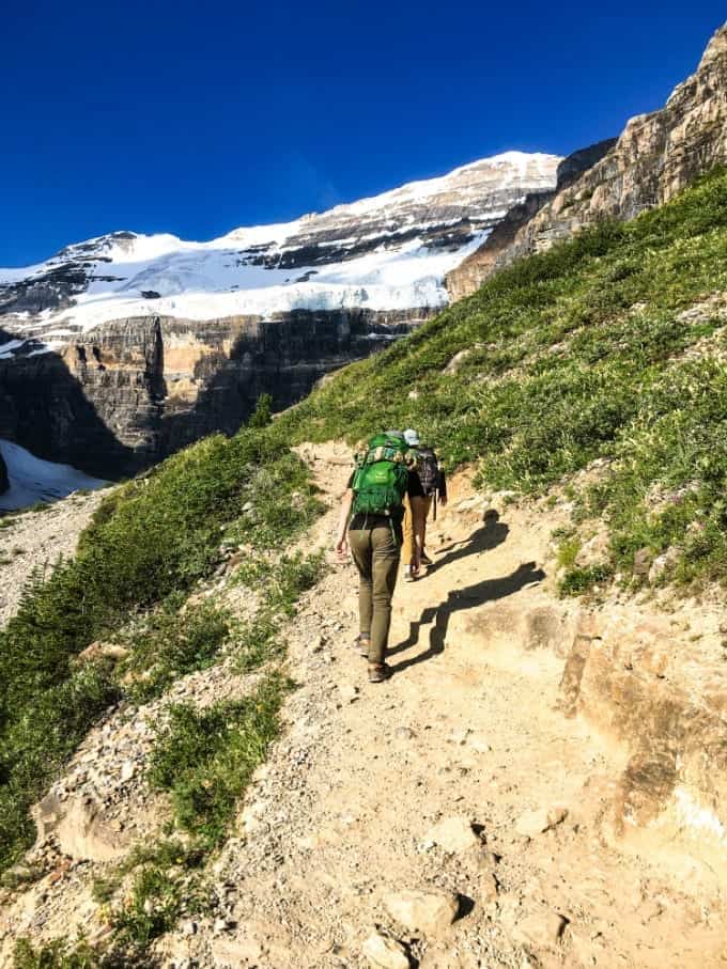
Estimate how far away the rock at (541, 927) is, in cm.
375.0
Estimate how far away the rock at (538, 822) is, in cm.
448.8
